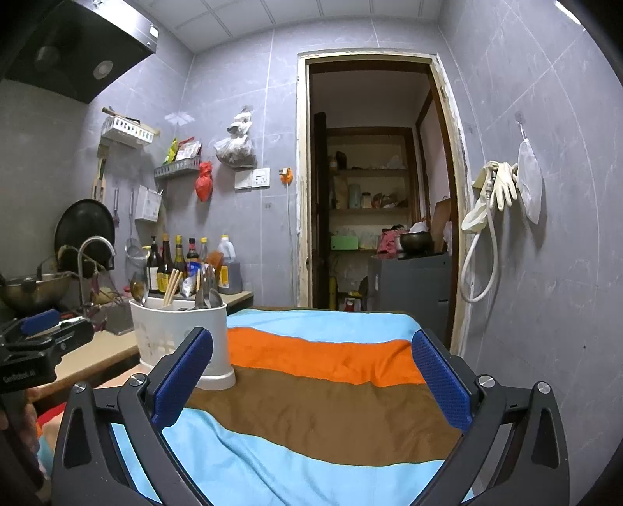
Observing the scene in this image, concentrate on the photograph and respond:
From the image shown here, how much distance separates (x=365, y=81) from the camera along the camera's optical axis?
1570 mm

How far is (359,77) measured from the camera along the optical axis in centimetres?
151.8

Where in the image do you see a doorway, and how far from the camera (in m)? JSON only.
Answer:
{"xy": [370, 187], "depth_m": 2.211}

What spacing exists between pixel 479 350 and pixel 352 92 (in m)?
2.180

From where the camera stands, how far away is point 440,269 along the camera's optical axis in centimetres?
123.1

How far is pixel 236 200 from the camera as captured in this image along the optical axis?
1039 mm

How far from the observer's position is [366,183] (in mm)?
2216

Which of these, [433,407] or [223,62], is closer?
[433,407]

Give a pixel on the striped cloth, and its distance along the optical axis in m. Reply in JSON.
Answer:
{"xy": [323, 389], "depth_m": 0.315}

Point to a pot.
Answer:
(31, 288)

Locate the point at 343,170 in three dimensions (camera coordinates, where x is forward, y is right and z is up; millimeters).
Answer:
(2180, 330, 860)

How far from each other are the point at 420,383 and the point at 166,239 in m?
1.037

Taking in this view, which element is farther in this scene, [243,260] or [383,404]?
[243,260]

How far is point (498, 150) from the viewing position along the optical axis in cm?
66.3

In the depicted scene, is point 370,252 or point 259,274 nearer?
point 259,274

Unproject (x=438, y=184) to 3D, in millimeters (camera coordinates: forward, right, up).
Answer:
(1565, 977, 572)

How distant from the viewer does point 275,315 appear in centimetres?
62.7

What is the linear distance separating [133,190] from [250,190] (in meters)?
0.592

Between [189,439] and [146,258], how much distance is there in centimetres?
102.7

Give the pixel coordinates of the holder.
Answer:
(183, 335)

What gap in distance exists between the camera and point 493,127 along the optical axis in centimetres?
64.6
